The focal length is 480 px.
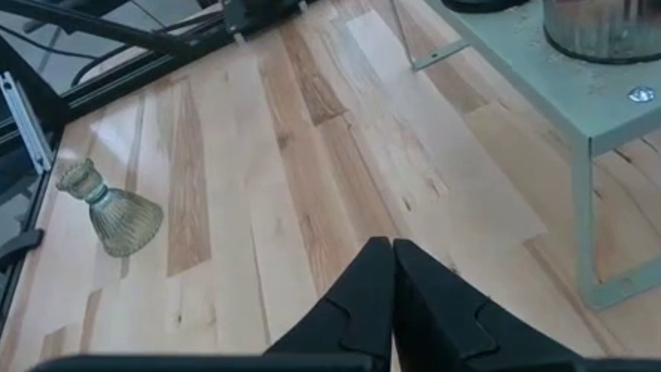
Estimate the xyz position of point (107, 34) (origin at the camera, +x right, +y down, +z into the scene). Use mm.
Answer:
(-307, -209, 671)

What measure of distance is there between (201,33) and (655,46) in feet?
2.164

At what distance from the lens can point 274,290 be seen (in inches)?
15.35

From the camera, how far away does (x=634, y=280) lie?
0.289 meters

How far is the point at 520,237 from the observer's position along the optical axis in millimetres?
339

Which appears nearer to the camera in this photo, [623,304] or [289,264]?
[623,304]

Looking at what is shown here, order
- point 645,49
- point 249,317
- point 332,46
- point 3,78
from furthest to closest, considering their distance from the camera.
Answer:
point 3,78, point 332,46, point 249,317, point 645,49

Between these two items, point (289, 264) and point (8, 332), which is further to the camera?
point (8, 332)

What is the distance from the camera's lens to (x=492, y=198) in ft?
1.212

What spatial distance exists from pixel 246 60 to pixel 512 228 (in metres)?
0.462

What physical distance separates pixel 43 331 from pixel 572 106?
1.582ft

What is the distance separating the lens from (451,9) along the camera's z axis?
28.6cm

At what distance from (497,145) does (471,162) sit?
0.091 ft

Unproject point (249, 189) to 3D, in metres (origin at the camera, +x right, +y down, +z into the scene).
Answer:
(-0.080, 0.003, 0.484)

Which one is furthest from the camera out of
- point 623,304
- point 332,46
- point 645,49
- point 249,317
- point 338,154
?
point 332,46

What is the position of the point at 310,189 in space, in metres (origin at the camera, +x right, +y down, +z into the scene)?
(-0.018, 0.003, 0.453)

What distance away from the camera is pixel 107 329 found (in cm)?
43.1

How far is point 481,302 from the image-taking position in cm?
7.2

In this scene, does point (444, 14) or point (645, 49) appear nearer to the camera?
point (645, 49)

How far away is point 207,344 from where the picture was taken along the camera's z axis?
0.379 metres

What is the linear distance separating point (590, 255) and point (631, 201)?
0.342 ft

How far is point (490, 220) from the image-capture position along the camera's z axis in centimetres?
35.7

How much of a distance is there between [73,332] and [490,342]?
0.471 metres
